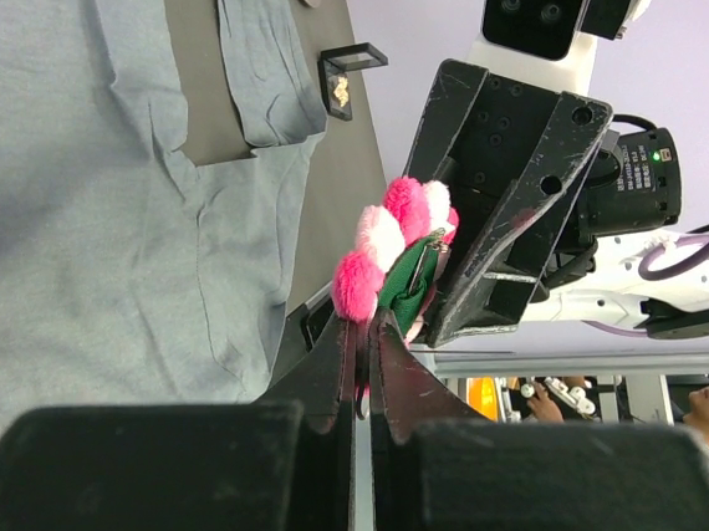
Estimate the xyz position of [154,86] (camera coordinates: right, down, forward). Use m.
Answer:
(-0.148, -0.133, 0.357)

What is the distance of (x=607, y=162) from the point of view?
0.266 m

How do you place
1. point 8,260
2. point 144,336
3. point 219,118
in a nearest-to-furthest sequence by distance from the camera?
point 8,260 → point 144,336 → point 219,118

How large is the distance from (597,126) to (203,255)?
0.998ft

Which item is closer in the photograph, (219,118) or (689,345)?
(219,118)

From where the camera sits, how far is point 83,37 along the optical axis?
0.314 metres

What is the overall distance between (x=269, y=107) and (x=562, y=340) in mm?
625

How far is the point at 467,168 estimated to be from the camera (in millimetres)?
219

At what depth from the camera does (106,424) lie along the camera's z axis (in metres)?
0.034

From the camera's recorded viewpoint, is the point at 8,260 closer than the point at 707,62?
Yes

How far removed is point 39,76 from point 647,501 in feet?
1.152

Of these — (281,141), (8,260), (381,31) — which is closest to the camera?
(8,260)

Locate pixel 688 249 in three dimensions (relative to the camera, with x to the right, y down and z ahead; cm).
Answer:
(28.6, -1.4, 40.7)

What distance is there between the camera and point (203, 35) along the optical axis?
1.412ft

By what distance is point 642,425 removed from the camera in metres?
0.033

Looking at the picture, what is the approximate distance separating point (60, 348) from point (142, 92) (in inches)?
7.07

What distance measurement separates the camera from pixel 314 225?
583 mm

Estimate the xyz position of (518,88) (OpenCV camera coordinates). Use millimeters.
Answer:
(71, -77, 209)

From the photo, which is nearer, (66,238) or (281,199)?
(66,238)

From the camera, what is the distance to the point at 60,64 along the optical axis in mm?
298

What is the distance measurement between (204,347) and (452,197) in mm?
253

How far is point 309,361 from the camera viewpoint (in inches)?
3.98

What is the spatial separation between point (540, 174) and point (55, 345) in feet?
0.900
